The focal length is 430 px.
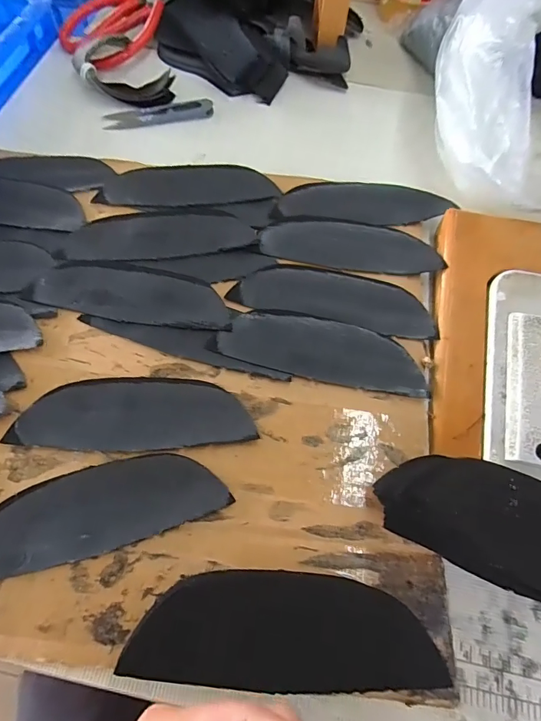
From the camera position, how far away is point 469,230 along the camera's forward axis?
1.058 feet

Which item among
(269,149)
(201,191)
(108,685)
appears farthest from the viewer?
(269,149)

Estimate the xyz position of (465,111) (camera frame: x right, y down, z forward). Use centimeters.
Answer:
(14.9, -18.9, 32.5)

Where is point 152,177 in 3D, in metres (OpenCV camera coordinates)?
(-0.101, -0.157, 0.366)

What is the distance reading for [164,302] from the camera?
0.30m

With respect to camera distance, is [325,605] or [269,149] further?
[269,149]

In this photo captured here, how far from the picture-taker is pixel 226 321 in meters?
0.30

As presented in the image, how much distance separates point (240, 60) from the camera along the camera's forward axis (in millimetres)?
420

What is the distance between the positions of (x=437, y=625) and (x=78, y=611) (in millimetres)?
188

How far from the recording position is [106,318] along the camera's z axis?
29.6 cm

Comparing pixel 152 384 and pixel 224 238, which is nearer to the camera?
pixel 152 384

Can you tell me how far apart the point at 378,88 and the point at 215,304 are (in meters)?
0.32

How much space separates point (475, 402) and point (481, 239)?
12.6cm

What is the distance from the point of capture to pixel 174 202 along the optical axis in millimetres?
349

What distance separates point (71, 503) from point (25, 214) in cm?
23.0

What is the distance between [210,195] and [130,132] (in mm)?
122

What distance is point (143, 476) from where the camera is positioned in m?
0.25

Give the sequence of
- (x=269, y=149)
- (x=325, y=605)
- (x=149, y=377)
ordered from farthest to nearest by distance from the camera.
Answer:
(x=269, y=149) → (x=149, y=377) → (x=325, y=605)

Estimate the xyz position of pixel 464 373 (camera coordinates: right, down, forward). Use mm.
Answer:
(130, 9, 288)

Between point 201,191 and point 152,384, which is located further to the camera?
point 201,191

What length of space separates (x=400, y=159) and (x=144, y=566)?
396 mm

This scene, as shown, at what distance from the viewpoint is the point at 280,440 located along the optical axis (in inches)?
10.42

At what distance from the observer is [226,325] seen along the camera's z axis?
0.30 m
